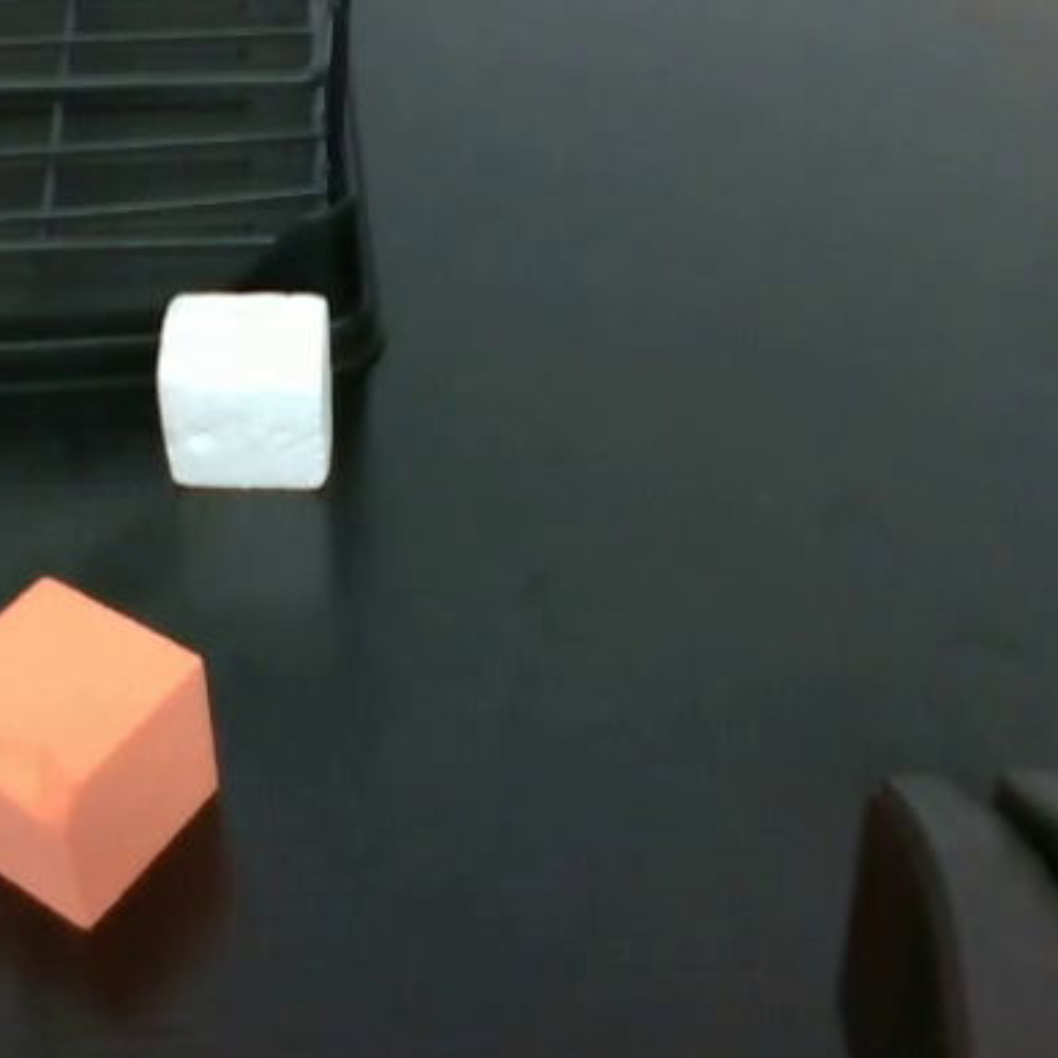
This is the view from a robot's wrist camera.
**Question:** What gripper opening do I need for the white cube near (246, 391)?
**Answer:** 1.5 inches

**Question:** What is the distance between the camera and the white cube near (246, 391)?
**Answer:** 14.5 inches

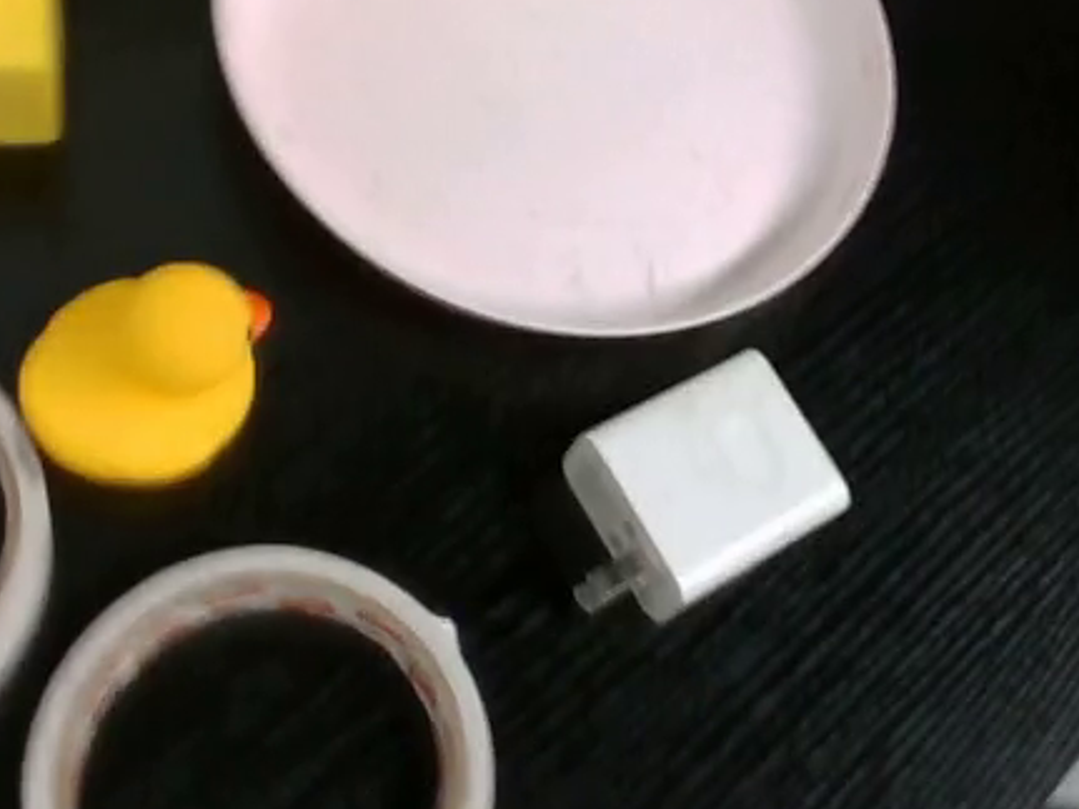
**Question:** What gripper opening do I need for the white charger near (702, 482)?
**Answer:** 2.3 inches

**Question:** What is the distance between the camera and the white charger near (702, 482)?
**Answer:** 14.0 inches

